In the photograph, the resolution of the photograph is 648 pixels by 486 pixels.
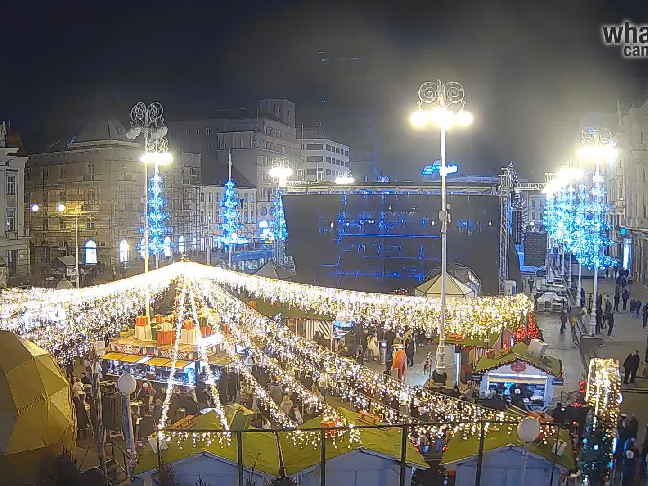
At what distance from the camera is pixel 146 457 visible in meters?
9.16

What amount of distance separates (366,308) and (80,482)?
1164cm

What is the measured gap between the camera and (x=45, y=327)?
16466 millimetres

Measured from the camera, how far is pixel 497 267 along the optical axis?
98.8 feet

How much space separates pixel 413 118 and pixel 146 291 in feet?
27.4

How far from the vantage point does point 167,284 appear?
16534mm

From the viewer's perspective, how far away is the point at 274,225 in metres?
59.2

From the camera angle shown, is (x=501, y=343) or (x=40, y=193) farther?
(x=40, y=193)

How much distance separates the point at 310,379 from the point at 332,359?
2.71 feet

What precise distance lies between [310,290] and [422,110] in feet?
18.6

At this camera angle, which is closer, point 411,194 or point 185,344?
point 185,344

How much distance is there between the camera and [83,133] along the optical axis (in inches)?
1835

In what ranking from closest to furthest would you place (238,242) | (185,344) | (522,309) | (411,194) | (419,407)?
(419,407)
(185,344)
(522,309)
(411,194)
(238,242)

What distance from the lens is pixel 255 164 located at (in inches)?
2518

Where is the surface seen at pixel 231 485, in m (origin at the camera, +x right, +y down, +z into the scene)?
(-1.32, 3.47, 8.89)

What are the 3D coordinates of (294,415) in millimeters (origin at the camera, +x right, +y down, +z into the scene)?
(-573, 3378, 12260)

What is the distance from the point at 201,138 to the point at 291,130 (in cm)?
1141

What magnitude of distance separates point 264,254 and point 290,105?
27.1m

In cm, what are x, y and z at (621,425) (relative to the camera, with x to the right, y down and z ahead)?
(538, 330, 1165)

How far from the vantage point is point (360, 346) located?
769 inches

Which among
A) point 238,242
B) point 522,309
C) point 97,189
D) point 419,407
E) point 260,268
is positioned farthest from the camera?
point 238,242

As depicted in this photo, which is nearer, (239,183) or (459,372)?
(459,372)

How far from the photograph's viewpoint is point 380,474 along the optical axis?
9.08 m
